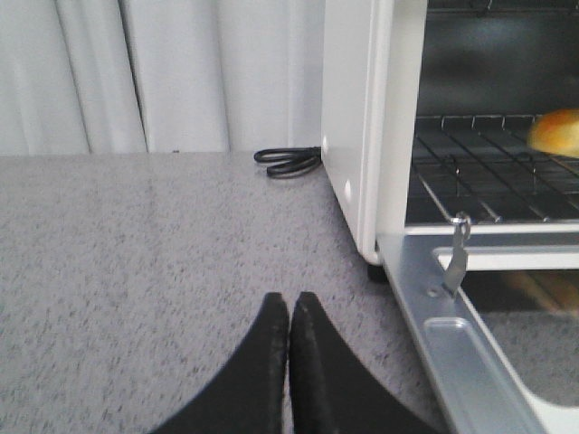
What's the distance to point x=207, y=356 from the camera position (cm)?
Around 23.6 centimeters.

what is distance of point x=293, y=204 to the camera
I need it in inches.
Around 16.7 inches.

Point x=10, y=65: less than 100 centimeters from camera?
Yes.

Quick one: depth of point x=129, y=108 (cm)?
Around 57.3 centimeters.

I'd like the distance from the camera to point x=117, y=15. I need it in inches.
Around 21.0 inches.

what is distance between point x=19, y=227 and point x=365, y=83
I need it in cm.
Around 32.3 centimeters.

